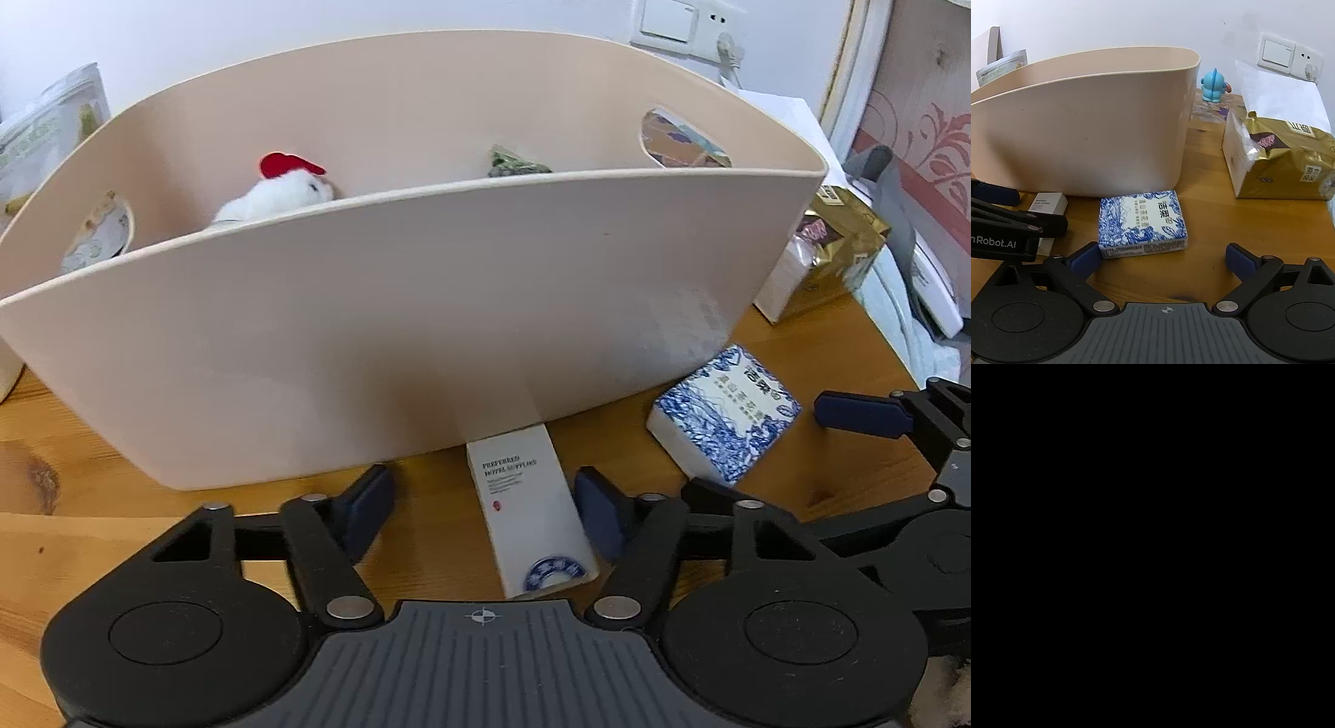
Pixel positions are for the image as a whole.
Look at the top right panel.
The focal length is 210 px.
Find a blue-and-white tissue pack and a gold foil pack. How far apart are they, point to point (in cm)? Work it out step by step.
Blue-and-white tissue pack: at (1142, 221), depth ≈ 14.9 cm
Gold foil pack: at (1289, 159), depth ≈ 15.7 cm
Gap across the image ≈ 13.3 cm
Depth gap = 15.7 - 14.9 = 0.8 cm
Distance = sqrt(gap across the image^2 + depth gap^2) = sqrt(13.3^2 + 0.8^2) = 13.3 cm
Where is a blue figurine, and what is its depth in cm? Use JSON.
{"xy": [1212, 85], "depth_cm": 35.4}
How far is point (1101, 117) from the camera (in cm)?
11.8
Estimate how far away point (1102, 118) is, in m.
0.118
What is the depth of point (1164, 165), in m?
0.156
